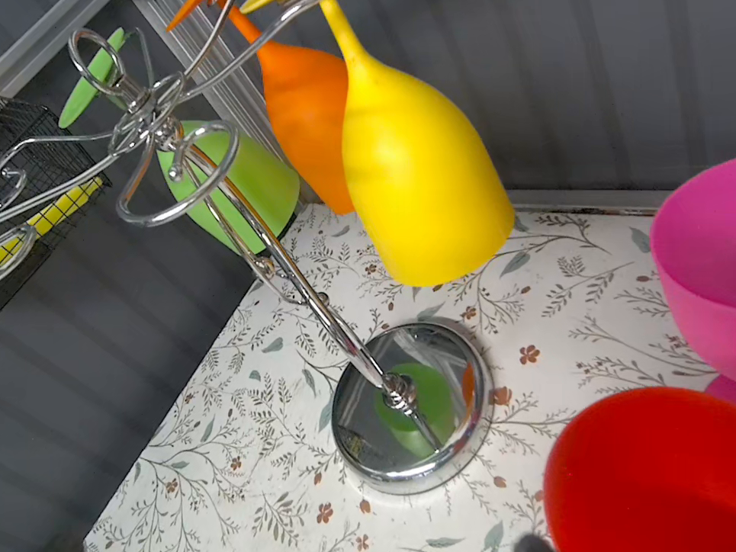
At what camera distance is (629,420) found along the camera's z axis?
22.7 cm

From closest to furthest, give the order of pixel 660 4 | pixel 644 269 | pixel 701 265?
pixel 701 265, pixel 660 4, pixel 644 269

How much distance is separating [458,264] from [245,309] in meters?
0.449

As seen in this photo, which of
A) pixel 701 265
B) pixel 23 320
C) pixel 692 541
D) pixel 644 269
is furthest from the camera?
pixel 23 320

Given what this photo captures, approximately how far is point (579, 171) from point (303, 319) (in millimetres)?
327

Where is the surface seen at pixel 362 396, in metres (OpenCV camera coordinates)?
(-0.009, 0.102, 0.470)

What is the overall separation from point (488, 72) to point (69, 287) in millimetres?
501

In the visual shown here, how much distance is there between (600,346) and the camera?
423 mm

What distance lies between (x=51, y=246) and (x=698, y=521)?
46.4 cm

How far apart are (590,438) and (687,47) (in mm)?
306

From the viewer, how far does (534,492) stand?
15.02 inches

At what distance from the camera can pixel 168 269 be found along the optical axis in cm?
65.2

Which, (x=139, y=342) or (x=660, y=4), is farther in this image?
(x=139, y=342)

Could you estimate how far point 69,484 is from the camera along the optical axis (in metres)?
0.586

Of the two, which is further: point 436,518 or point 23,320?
point 23,320

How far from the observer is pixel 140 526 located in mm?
532

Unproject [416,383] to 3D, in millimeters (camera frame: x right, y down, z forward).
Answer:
(37, 86, 454)

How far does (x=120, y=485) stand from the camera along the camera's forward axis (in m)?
0.636

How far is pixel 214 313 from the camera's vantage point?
713 millimetres

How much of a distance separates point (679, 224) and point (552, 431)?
0.185 m

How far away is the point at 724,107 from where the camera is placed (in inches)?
16.71

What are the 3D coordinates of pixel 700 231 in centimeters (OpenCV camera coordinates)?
(15.9, -2.1, 27.7)

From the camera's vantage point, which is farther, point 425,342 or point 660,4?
point 425,342
